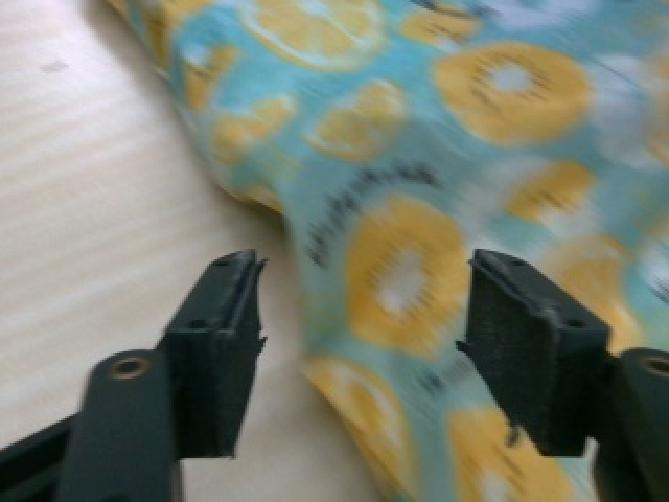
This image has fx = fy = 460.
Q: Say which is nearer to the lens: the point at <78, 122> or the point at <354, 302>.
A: Should be the point at <354, 302>.
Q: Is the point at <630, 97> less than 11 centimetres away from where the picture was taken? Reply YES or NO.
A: NO
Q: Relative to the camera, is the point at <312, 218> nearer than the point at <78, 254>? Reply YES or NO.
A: YES
